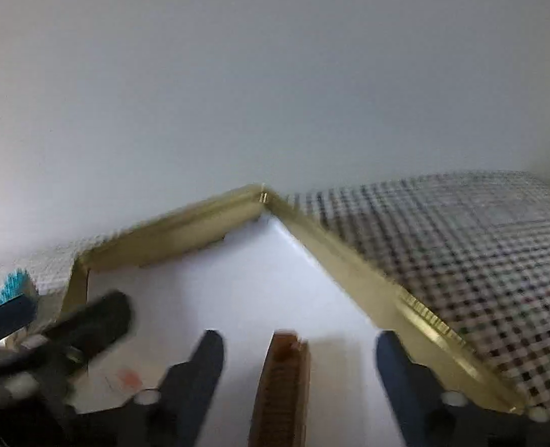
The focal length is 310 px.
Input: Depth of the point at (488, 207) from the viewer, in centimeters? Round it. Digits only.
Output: 32
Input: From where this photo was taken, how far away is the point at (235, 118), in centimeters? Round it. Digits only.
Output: 39
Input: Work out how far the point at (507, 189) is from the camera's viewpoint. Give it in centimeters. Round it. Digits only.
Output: 35
